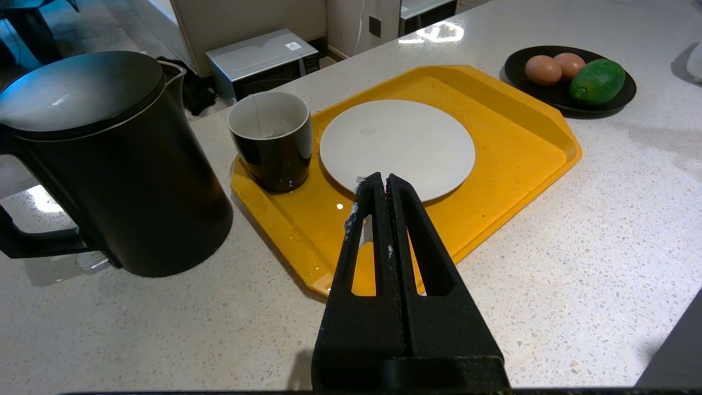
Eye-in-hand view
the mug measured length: 0.119 m
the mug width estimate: 0.084 m
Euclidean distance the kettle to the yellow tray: 0.481 m
